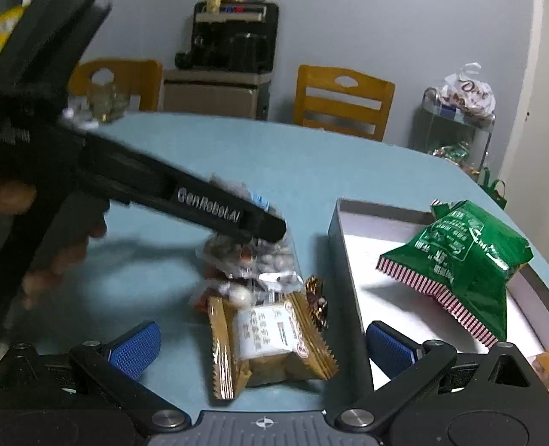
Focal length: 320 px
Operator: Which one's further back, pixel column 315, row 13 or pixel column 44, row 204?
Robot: Pixel column 315, row 13.
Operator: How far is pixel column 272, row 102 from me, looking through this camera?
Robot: 57.5 inches.
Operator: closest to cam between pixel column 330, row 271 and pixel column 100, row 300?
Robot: Pixel column 100, row 300.
